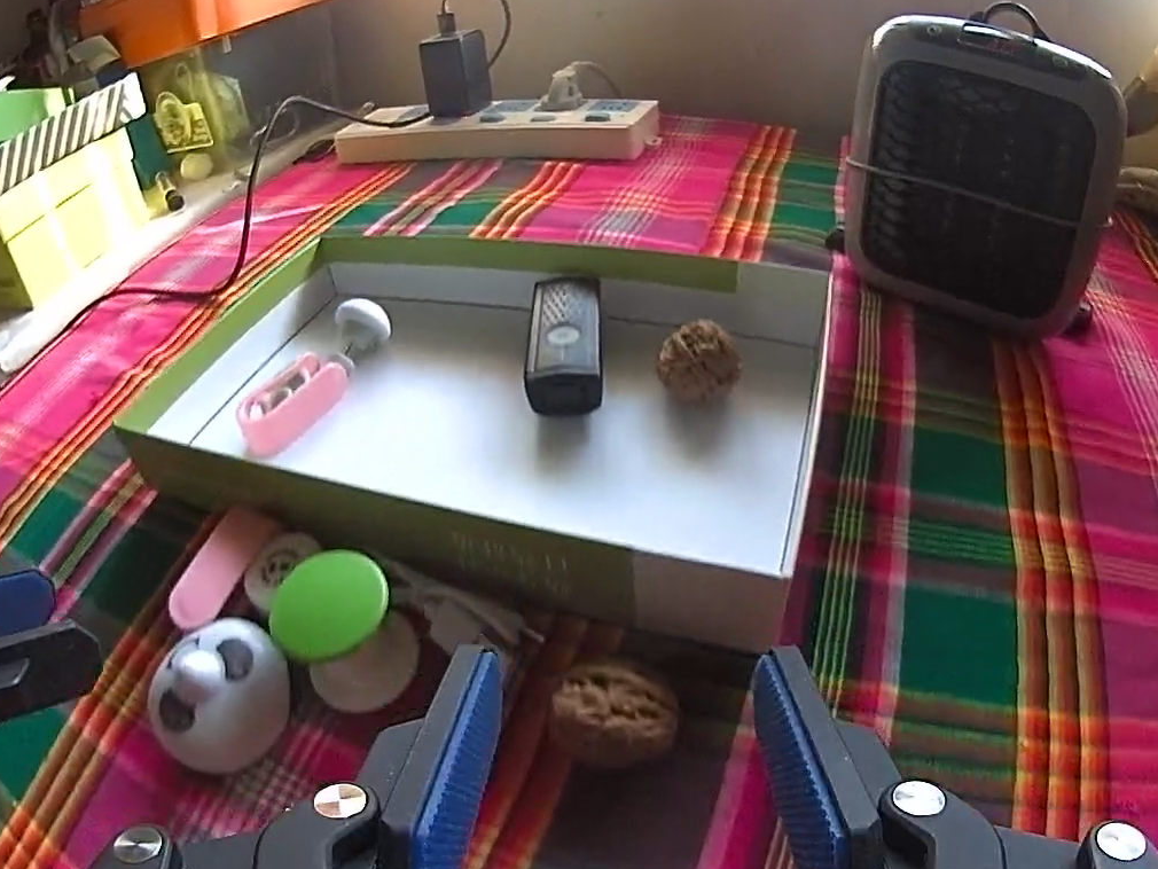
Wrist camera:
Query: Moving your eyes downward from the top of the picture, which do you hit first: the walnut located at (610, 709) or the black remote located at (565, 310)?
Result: the black remote
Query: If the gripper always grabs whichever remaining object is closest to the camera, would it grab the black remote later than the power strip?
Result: no
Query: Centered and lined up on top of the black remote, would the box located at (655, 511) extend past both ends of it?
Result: yes
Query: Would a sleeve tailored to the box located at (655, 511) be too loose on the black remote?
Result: yes
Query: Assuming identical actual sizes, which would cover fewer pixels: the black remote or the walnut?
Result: the black remote
